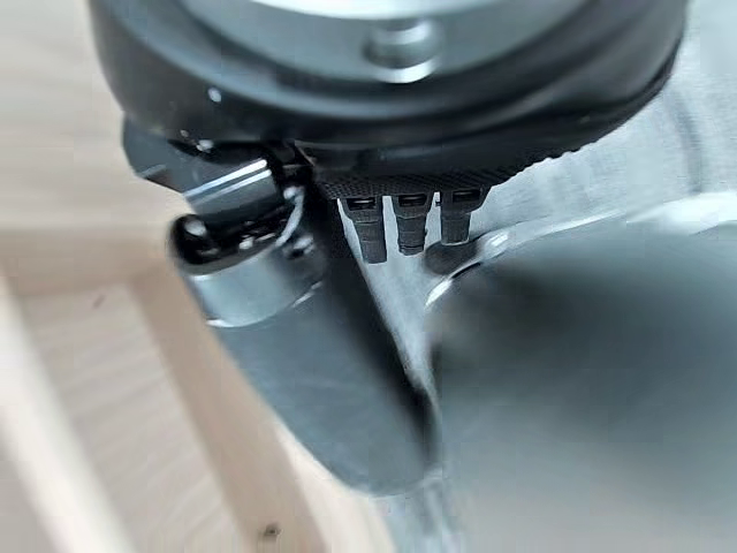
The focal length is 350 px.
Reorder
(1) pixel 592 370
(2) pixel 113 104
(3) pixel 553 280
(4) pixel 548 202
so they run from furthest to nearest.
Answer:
(4) pixel 548 202
(2) pixel 113 104
(3) pixel 553 280
(1) pixel 592 370

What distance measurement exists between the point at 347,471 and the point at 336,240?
5.8 cm

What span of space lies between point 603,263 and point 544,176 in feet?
1.559

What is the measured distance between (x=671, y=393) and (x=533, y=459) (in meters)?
0.037

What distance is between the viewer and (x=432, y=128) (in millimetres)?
51

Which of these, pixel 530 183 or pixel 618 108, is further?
pixel 530 183

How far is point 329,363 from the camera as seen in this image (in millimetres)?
69

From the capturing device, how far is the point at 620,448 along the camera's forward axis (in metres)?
0.079

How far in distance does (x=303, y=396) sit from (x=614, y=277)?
0.384 feet

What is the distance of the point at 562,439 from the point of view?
0.085 meters

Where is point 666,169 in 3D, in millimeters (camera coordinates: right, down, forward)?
(425, -166, 491)

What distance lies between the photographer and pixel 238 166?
0.183ft

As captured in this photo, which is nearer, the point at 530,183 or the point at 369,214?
the point at 369,214

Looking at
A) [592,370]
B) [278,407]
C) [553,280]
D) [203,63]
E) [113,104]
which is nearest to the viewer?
[203,63]

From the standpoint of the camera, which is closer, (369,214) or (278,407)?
(278,407)

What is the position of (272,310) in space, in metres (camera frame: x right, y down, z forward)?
(-0.016, 0.004, 0.061)

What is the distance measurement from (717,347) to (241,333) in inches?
4.61

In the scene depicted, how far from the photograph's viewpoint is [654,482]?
71mm

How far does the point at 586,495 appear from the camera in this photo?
0.074 meters

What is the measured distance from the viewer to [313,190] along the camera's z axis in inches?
2.43

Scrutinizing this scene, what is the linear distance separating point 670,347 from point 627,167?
54.0 centimetres

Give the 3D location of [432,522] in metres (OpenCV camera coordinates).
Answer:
(0.128, 0.459, 0.677)

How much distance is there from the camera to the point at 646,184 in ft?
1.641
